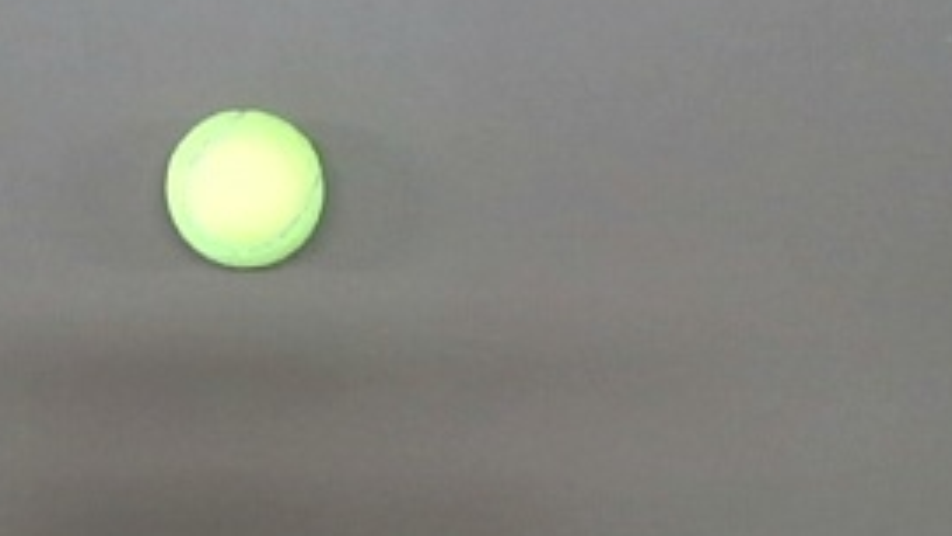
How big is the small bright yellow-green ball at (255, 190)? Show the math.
Real size ≈ 6.8 cm
Edge pixels: (162, 190), (327, 190)
Size in the image = 327 - 162 = 165 px
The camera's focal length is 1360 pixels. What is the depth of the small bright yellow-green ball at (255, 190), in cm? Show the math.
Depth = focal length * real size / size in the image = 1360 * 6.8 / 165 = 56.0 cm
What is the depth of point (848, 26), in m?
0.591
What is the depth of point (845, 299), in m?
0.607
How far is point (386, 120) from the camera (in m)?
0.598
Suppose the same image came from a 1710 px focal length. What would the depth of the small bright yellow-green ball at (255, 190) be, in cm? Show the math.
Depth = focal length * real size / size in the image = 1710 * 6.8 / 165 = 70.5 cm
